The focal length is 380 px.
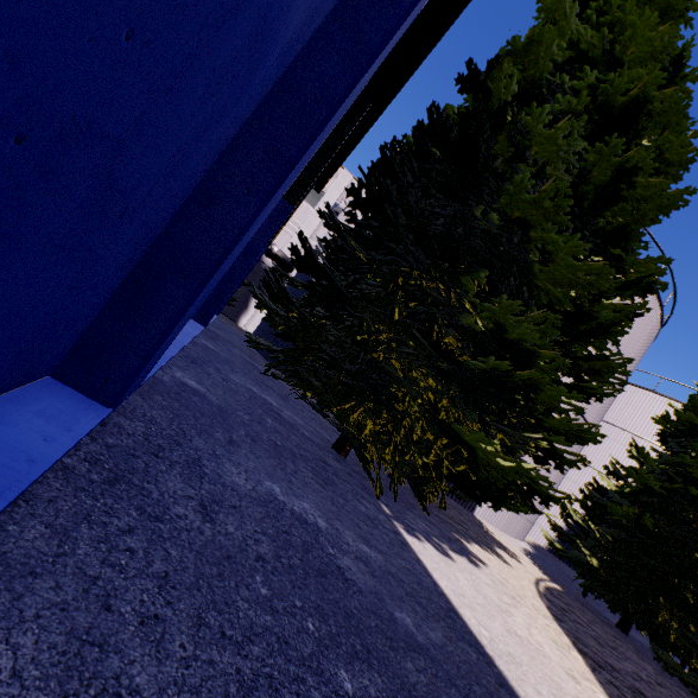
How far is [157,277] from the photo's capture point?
2983mm

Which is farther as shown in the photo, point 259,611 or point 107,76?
point 259,611

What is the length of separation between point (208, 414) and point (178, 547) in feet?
8.66

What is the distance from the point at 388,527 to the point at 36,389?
441 centimetres

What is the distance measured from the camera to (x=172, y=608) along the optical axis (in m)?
1.74

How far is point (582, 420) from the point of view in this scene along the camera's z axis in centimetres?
1629

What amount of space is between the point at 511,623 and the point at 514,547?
957 centimetres

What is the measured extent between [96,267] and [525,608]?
7.50 metres

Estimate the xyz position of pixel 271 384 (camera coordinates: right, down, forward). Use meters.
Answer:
(-2.24, 1.01, 10.90)

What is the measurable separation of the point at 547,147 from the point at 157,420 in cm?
684

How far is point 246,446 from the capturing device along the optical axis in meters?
4.47

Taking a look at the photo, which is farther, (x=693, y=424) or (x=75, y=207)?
(x=693, y=424)

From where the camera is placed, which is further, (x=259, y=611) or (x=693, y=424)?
(x=693, y=424)

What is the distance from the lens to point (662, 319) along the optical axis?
58.2ft

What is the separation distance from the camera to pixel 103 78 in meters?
1.25

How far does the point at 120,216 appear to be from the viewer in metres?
2.09

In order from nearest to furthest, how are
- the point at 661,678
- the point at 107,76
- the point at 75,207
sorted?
the point at 107,76 → the point at 75,207 → the point at 661,678

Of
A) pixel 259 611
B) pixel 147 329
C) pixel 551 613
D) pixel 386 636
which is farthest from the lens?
pixel 551 613

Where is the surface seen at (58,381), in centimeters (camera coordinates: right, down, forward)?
(-221, 25, 287)

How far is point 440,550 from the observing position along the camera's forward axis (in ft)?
19.8

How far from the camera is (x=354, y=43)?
3205mm

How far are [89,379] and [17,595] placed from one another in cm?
189

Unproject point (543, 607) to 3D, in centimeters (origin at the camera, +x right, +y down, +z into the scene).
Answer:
(365, 486, 716)
